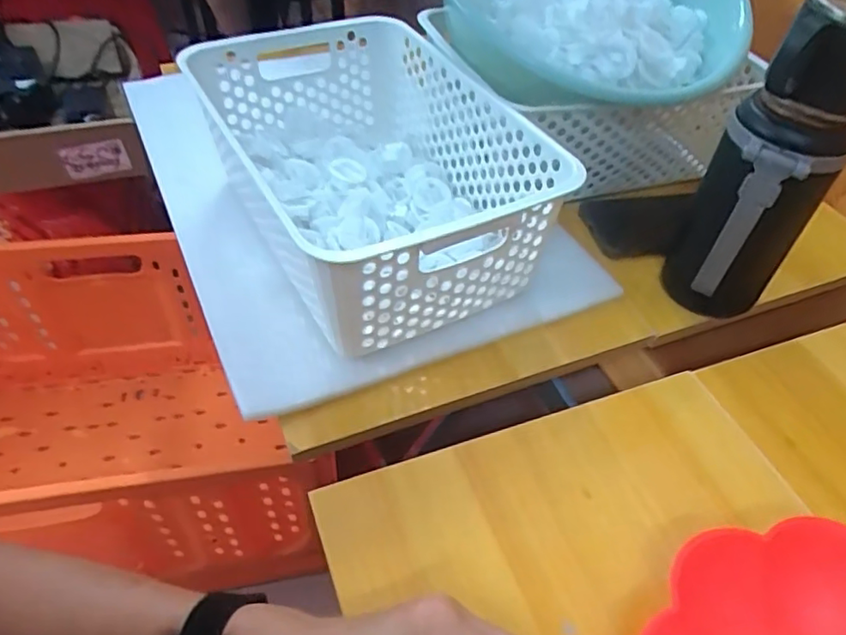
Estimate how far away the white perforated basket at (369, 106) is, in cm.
50.5
